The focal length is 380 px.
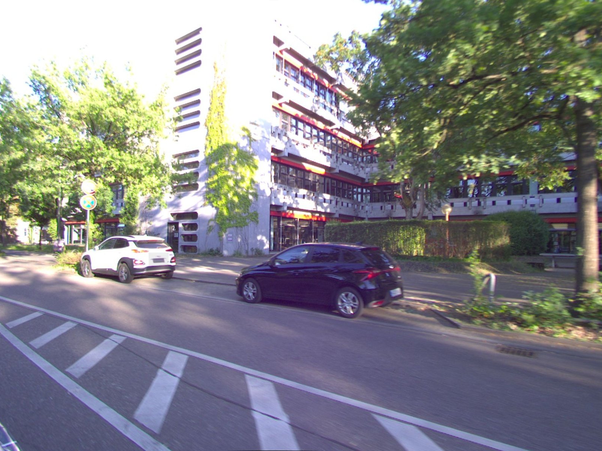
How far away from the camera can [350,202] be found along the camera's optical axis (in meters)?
38.6

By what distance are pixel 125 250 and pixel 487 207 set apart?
3253 centimetres

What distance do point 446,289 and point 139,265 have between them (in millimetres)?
9434

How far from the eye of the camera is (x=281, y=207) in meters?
29.1

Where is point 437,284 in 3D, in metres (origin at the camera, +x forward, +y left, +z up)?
(12.29, -4.33, -1.83)

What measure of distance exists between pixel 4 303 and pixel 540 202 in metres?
37.9

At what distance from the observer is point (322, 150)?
112 feet

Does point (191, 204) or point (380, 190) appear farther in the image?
point (380, 190)

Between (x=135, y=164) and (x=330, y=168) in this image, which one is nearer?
(x=135, y=164)

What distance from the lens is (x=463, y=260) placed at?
55.2ft

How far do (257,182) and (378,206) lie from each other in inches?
761

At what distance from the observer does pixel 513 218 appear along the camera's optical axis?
26669 millimetres

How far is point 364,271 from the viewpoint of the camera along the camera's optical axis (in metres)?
7.15

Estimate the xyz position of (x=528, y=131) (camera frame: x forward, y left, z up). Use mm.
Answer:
(9691, -5598, 2277)

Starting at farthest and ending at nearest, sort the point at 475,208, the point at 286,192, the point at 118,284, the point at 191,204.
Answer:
the point at 475,208
the point at 286,192
the point at 191,204
the point at 118,284

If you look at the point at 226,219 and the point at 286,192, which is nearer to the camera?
the point at 226,219

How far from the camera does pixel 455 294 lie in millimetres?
10200

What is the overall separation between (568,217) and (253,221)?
1034 inches

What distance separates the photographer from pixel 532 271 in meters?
16.8

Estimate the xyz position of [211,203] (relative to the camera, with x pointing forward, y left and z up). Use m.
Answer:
(24.36, 5.93, 1.38)

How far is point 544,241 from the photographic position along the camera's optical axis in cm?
2646

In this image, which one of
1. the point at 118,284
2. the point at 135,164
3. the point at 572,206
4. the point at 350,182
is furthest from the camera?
the point at 350,182

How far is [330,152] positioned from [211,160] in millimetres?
13920
